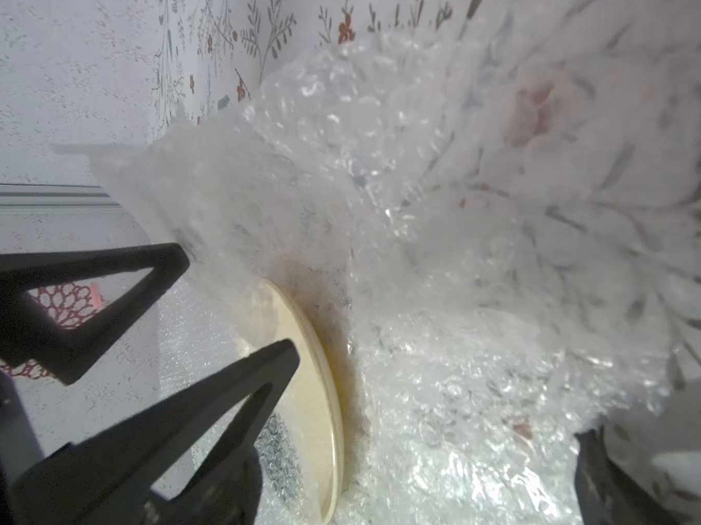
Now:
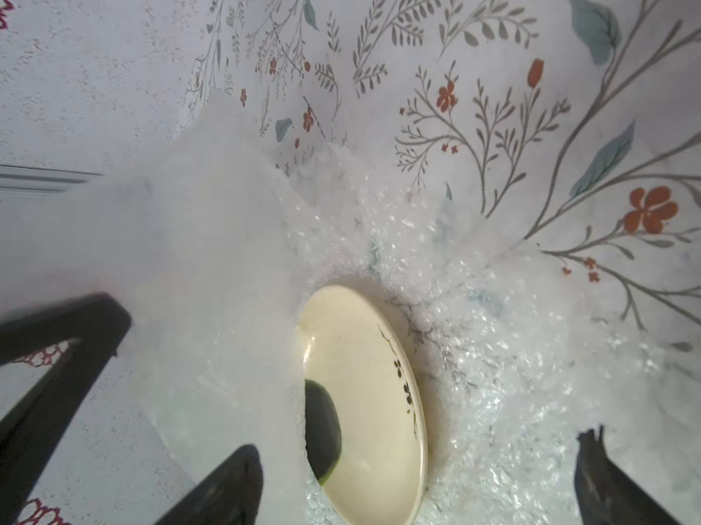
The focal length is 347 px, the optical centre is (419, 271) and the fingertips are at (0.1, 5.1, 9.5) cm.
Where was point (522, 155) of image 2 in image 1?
[415, 78]
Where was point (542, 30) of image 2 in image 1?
out of view
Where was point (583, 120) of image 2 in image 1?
[464, 22]
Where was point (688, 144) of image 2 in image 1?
[565, 21]
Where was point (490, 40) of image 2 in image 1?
out of view
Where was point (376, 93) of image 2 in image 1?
[289, 47]
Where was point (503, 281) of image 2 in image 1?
[413, 226]
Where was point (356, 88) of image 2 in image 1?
[274, 47]
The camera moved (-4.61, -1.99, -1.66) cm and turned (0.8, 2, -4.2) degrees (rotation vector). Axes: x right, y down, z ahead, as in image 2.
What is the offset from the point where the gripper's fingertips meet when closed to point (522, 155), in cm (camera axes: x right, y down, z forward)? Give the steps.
Same point in image 1: (415, 78)
Lens distortion: small
Without the rotation = (415, 78) rotated by (-0.8, -2, 4.2) degrees = (417, 84)
Disparity in x = 417 − 522 = -105 px
Pixels from centre = 417 − 419 = -2 px
Depth = (focal length × move right − pixels from centre × move ahead) / disparity = (347 × (-4.61) − (-2) × (-1.66)) / (-105) = (-1599.67 − 3.32) / (-105) = -1602.99 / (-105) = 15.3 cm
Right of the camera ≈ 4.5 cm
Down from the camera ≈ -4.8 cm
Offset = (right, down, depth) − fingertips = (4.5, -4.8, 15.3) − (0.1, 5.1, 9.5) = (4.4, -9.9, 5.8) cm
Would the fingertips close on that exact spot? no
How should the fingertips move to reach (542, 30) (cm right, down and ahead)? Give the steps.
Same point in image 1: out of view, so can't triangulate
Estimated depth ≈ 14.0 cm
Right of the camera ≈ 5.0 cm
Down from the camera ≈ -9.1 cm
Offset = (right, down, depth) − fingertips = (5.0, -9.1, 14.0) − (0.1, 5.1, 9.5) = (4.9, -14.2, 4.5) cm
Would the fingertips close on that exact spot? no
